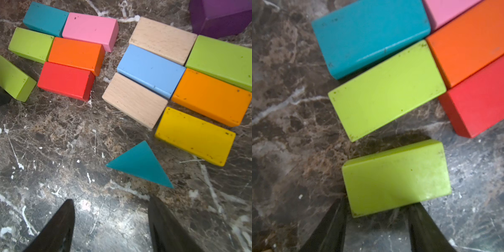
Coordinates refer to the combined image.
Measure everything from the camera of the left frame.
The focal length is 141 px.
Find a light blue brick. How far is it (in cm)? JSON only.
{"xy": [151, 69], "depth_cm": 13.8}
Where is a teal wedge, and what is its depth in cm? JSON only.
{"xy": [140, 166], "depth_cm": 11.5}
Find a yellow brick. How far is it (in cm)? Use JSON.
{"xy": [195, 134], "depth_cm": 12.4}
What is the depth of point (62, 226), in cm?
7.3
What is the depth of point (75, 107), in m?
0.167
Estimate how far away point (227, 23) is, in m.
0.123
